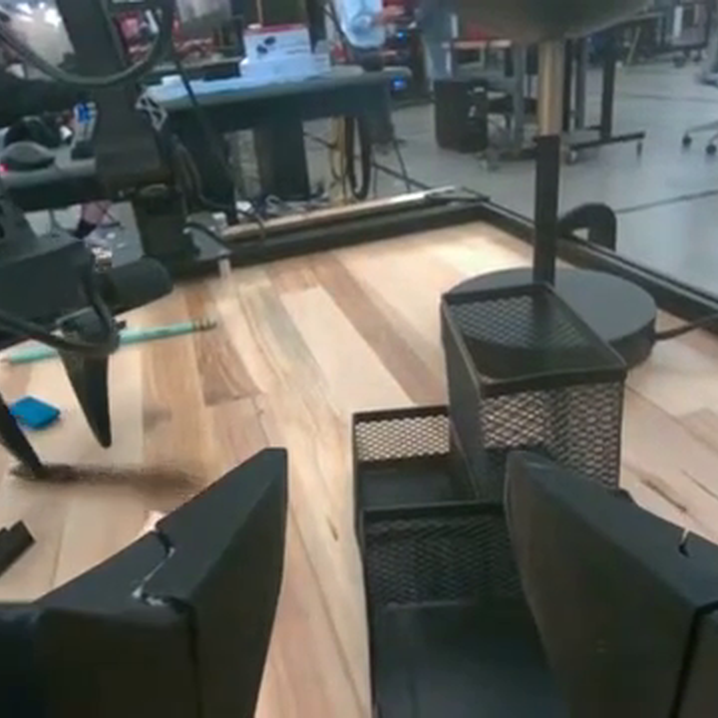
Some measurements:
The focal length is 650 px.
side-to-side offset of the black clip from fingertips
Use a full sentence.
The TCP must translate sideways to align with the black clip, by 7.2 inches to the left.
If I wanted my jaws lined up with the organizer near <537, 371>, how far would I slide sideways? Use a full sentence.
The left/right gap between the gripper fingers and the organizer near <537, 371> measures 2.7 inches to the right.
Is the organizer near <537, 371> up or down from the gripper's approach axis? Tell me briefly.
Go down.
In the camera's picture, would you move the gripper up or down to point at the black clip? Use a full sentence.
In the wrist camera image, pointing straight at the black clip requires the gripper to move down.
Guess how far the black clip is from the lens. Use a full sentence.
Judging by eye, the black clip is 12.9 inches from the camera.
